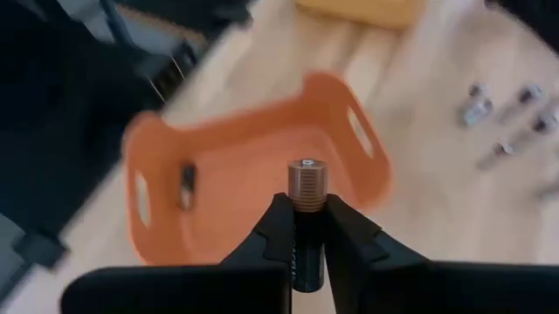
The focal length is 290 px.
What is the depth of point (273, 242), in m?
0.069
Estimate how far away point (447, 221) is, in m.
0.269
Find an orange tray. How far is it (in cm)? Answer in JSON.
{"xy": [261, 166], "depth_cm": 30.4}
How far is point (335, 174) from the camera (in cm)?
29.3
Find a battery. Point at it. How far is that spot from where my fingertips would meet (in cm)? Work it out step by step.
Where the fingertips would meet: at (309, 207), depth: about 10.9 cm
Battery: at (307, 185), depth: about 9.6 cm
Ahead = object depth - fingertip depth = 9.6 - 10.9 = -1.3 cm
Right of the fingertips: about -0.2 cm
Down from the fingertips: about -1.0 cm
Distance = sqrt(ahead^2 + right^2 + down^2) = sqrt((-1.3)^2 + (-0.2)^2 + (-1.0)^2) = 1.7 cm
